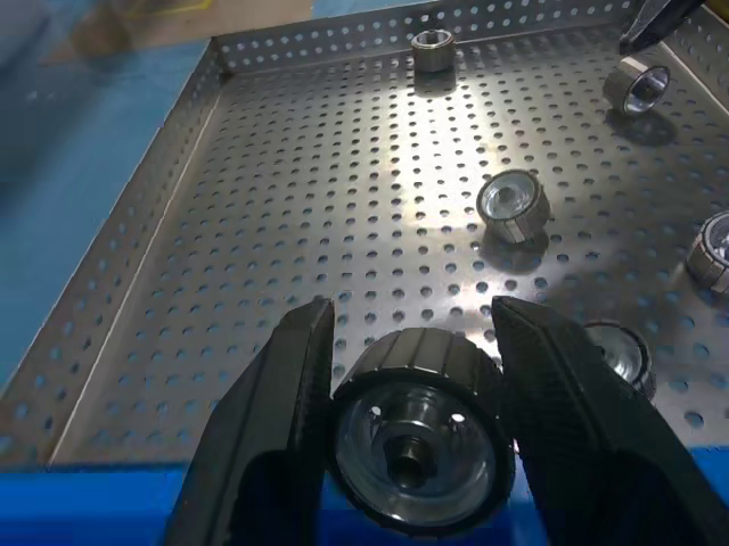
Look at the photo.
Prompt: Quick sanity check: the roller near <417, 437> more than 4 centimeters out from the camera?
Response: yes

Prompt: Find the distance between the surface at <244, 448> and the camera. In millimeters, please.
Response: around 61 millimeters

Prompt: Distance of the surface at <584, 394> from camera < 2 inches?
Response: no

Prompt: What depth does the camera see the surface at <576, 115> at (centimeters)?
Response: around 31.4 centimeters

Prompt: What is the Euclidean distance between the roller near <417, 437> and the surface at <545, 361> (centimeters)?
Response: around 2.8 centimeters

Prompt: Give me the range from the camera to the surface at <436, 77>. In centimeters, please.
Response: around 37.5 centimeters

